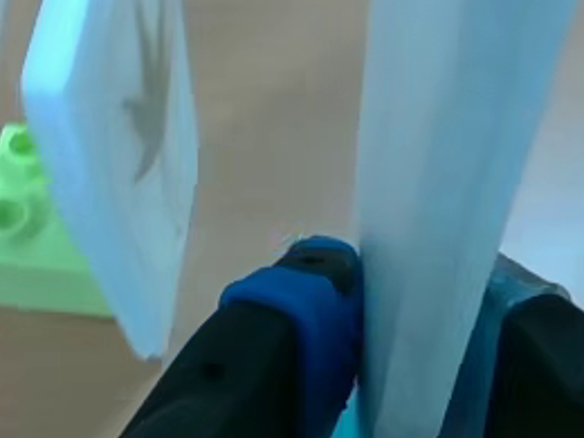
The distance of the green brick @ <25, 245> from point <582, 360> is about 10.0 cm.
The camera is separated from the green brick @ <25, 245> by 16.1 cm.
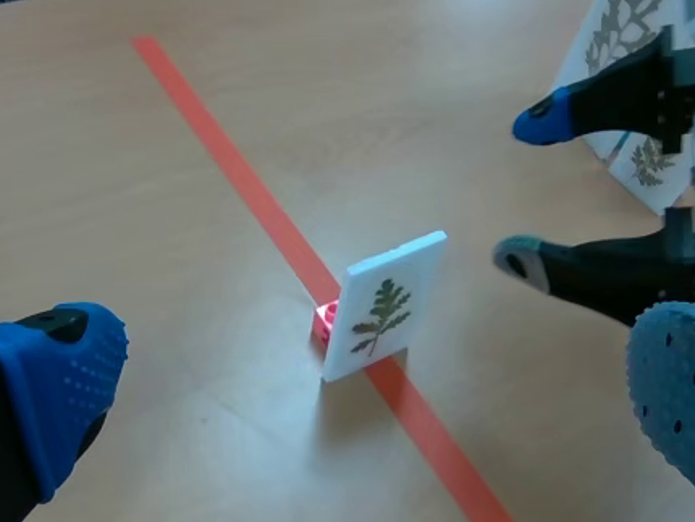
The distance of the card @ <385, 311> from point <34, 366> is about 24.0 cm.
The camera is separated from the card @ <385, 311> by 31.8 cm.
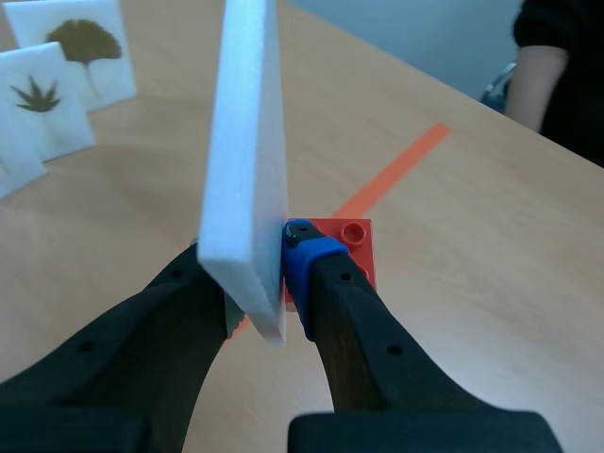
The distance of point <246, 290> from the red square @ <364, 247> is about 6.3 cm.
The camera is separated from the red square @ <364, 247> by 12.8 cm.
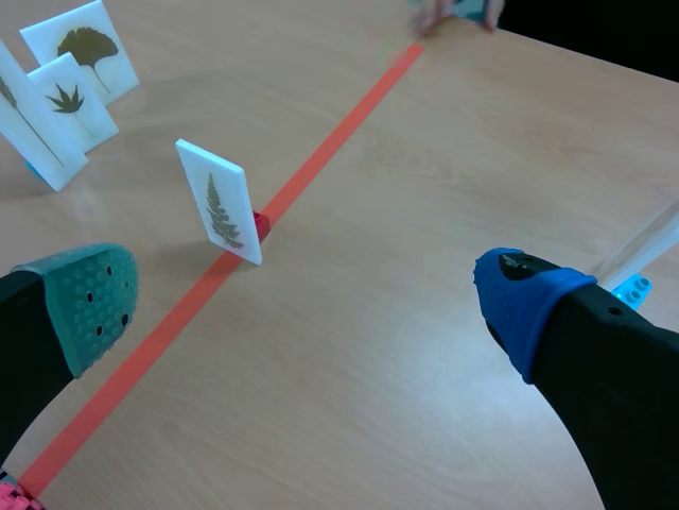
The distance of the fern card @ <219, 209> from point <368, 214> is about 14.6 cm.
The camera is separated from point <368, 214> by 40.8 cm.
